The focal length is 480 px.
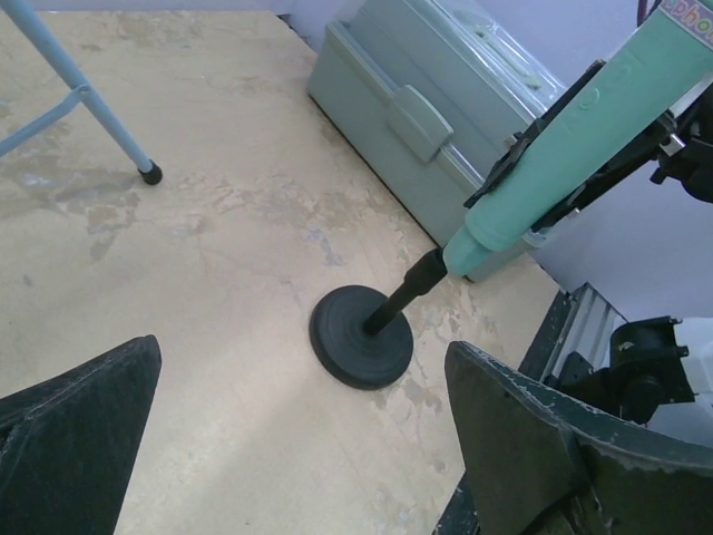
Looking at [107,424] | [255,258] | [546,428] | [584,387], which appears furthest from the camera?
[584,387]

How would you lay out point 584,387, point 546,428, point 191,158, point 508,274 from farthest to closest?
1. point 508,274
2. point 584,387
3. point 191,158
4. point 546,428

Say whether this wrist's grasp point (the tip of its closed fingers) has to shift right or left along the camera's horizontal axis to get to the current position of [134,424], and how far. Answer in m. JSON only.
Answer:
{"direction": "left", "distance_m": 0.042}

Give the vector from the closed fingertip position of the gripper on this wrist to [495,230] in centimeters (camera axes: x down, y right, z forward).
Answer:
(-4.7, 9.6, 13.5)

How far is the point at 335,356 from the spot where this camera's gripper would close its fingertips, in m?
0.312

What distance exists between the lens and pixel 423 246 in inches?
26.06

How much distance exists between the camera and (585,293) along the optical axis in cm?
81.2

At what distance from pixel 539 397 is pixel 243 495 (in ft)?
1.021

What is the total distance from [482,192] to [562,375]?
0.441 meters

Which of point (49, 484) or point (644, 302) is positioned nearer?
point (49, 484)

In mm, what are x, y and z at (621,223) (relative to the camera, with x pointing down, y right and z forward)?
(-68, 406, 764)

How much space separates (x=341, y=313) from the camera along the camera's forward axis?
1.593 ft

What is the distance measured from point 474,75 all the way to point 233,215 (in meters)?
0.331

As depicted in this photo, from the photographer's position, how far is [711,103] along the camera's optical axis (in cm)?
36.6

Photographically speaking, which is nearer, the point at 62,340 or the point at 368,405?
the point at 62,340

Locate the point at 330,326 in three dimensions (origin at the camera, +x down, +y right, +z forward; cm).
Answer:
(5.7, -2.6, 47.0)

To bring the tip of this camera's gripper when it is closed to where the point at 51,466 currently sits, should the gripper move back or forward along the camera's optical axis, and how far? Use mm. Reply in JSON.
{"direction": "back", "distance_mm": 62}

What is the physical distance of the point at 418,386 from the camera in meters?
0.505

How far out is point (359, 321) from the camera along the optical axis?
490mm

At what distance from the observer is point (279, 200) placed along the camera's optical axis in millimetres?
565

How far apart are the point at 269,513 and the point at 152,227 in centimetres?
27.3

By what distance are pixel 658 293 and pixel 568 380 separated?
27.4 cm

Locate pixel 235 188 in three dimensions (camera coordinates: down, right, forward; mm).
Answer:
(-89, -138, 537)

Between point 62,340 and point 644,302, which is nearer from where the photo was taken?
point 62,340

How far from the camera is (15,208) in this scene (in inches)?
15.08

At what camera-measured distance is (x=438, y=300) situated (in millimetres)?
608

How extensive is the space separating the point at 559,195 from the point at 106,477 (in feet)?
0.805
